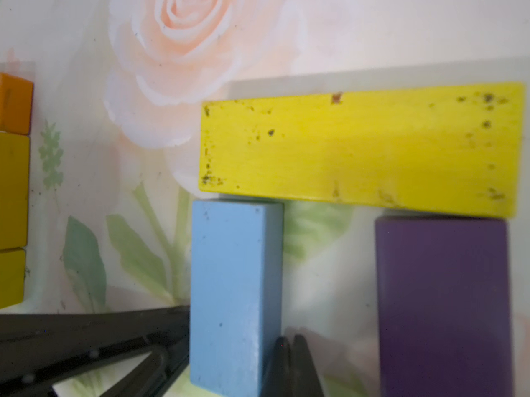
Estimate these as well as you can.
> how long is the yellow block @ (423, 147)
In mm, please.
My estimate is 88 millimeters.
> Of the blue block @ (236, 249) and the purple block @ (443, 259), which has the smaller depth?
The purple block is in front.
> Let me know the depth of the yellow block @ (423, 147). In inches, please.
Depth: 2.7 inches.
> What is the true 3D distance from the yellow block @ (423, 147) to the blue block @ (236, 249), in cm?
roughly 6.1 centimeters
